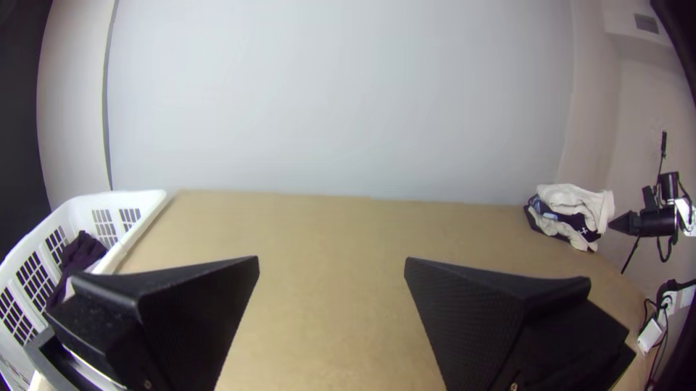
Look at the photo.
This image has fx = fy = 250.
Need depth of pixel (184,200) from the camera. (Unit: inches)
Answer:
Depth: 19.3 in.
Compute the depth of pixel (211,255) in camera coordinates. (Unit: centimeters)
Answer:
Roughly 34.2 cm.
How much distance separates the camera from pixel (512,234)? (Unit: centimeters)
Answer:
Roughly 51.4 cm from the viewpoint.
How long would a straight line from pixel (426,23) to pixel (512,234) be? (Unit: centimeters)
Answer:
roughly 62.0 cm
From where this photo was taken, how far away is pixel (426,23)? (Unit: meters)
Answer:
Maybe 0.538 m.
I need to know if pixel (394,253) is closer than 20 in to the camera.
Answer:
Yes
